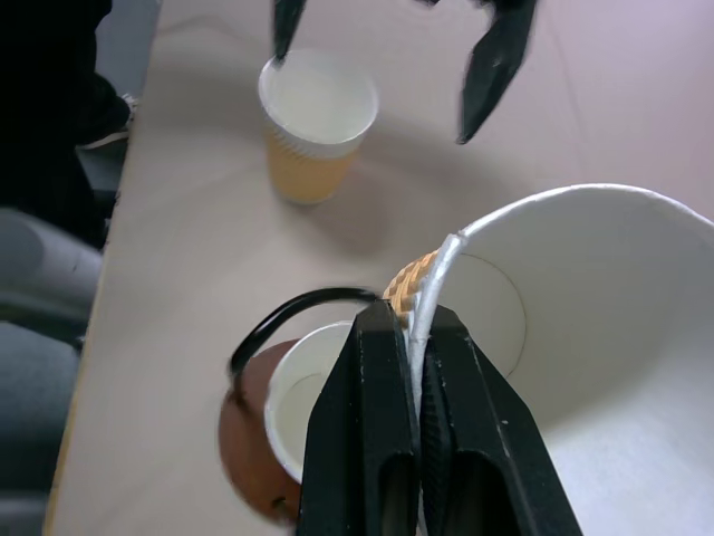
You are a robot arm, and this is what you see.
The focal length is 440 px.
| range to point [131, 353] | 10.3 in |
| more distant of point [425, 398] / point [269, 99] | point [269, 99] |
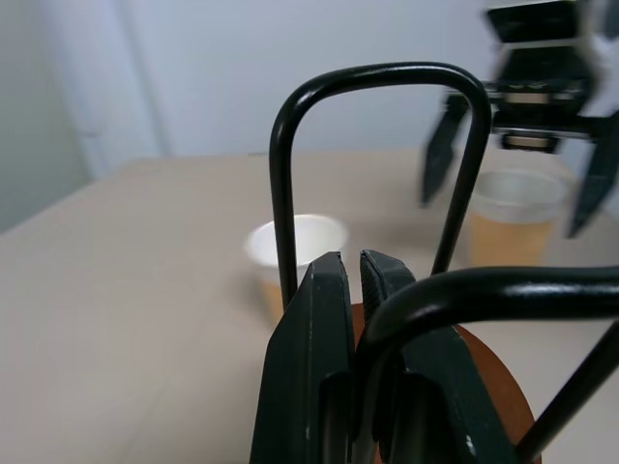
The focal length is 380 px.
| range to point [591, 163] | 8.0 in |
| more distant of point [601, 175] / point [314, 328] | point [601, 175] |
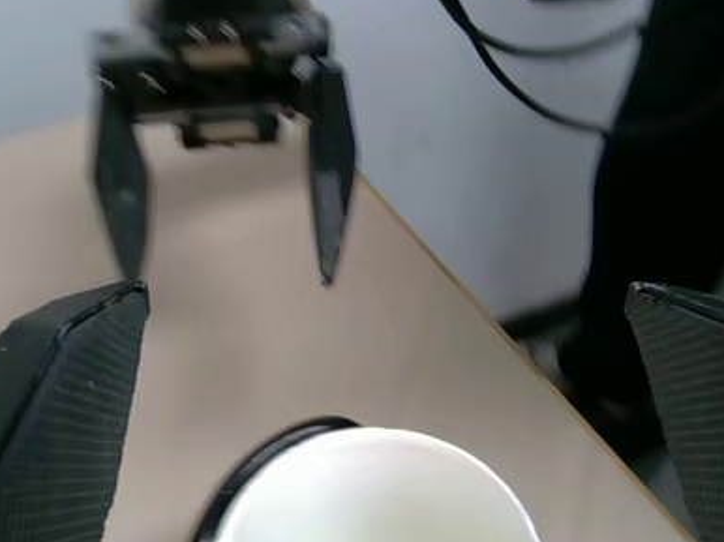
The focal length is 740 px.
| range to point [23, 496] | 2.5 in |
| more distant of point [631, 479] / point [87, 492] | point [631, 479] |
